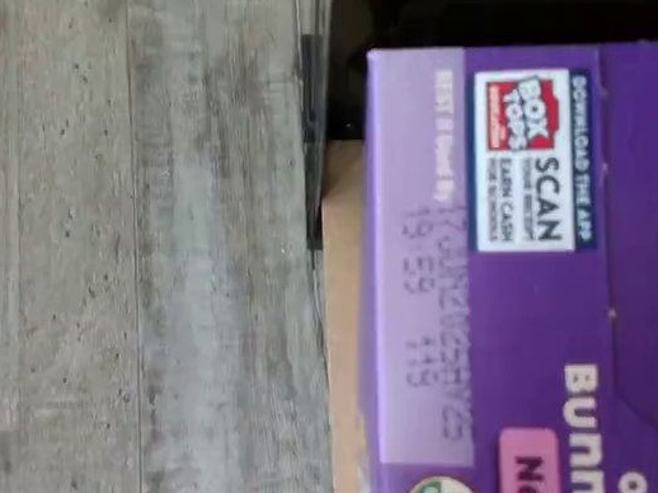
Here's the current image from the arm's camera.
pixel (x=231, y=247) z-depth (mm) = 378
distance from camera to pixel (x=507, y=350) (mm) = 101
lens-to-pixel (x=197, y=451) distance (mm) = 359
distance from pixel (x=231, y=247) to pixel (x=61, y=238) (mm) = 83
